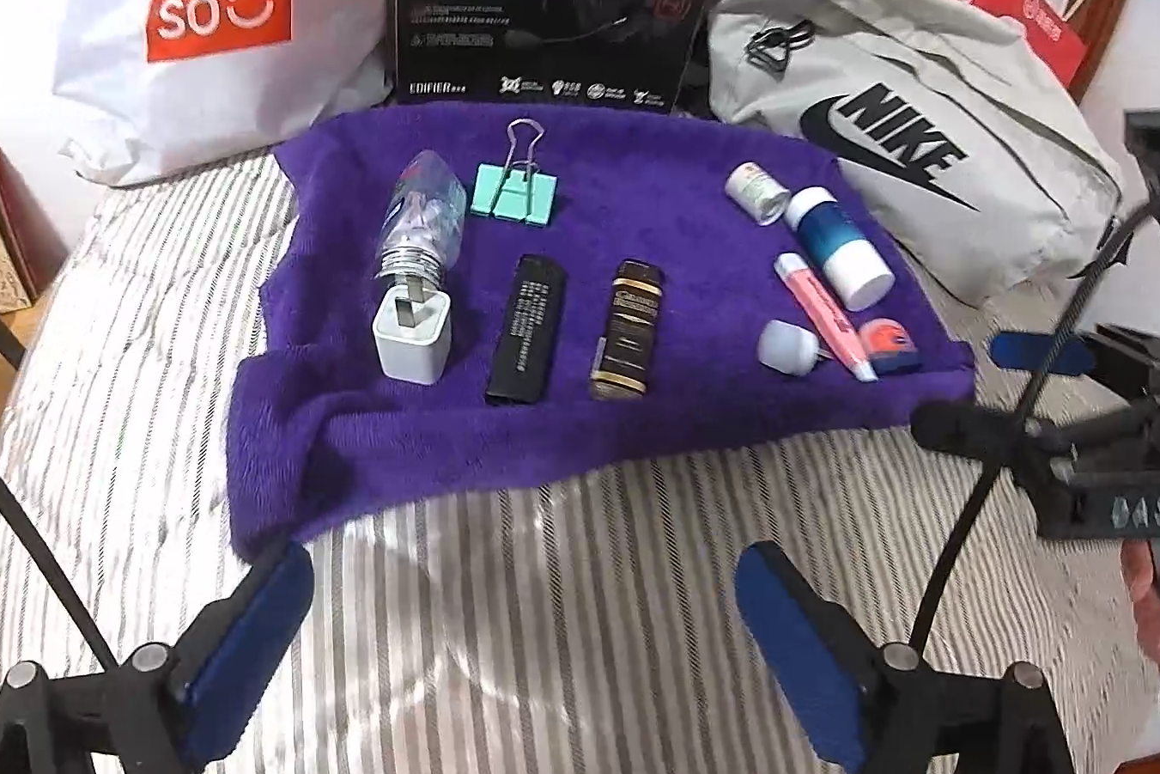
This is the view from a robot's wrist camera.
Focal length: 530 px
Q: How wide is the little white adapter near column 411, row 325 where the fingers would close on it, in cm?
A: around 2.9cm
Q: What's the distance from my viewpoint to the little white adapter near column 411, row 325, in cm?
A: around 19.3cm
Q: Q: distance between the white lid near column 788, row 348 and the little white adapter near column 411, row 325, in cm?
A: around 16.6cm
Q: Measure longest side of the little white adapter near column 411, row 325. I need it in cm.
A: around 4.1cm
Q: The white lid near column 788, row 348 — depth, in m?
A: around 0.221m
